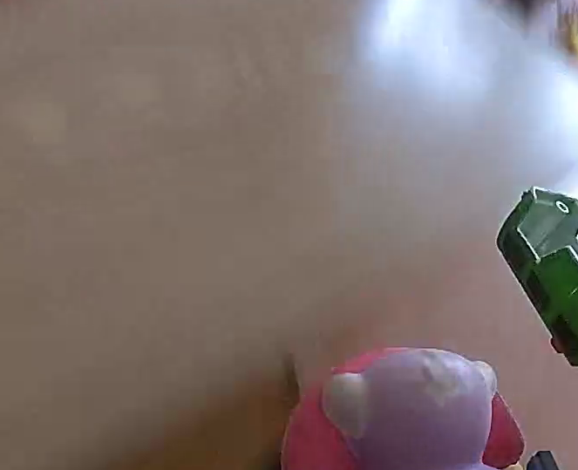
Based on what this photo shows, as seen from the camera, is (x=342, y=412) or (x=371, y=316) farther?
(x=371, y=316)

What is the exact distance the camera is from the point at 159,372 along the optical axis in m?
0.163

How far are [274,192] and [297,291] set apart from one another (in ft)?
0.156

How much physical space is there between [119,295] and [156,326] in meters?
0.018

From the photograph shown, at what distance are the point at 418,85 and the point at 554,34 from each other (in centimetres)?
154.8

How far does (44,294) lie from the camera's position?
0.563 feet

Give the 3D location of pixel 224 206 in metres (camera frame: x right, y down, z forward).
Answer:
(-0.025, -0.012, 0.210)

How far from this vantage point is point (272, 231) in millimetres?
207

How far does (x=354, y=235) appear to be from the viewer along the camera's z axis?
8.45 inches

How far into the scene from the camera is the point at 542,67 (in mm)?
367

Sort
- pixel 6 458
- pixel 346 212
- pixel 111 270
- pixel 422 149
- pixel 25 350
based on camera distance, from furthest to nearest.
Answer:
pixel 422 149 → pixel 346 212 → pixel 111 270 → pixel 25 350 → pixel 6 458

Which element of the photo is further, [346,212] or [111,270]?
[346,212]

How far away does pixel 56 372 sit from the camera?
15.6 cm

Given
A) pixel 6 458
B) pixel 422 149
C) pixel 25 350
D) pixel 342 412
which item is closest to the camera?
pixel 342 412

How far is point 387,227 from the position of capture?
0.221 metres

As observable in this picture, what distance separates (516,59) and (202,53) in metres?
0.230

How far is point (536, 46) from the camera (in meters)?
0.392

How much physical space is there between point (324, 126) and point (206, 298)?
4.34 inches

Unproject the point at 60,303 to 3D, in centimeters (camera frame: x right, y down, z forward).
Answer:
(-7.9, 1.9, 17.1)

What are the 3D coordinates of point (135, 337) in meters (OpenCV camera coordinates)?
(-0.051, 0.031, 0.169)

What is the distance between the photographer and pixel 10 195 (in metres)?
0.194

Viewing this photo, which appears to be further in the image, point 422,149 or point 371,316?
point 422,149

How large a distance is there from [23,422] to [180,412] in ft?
0.168
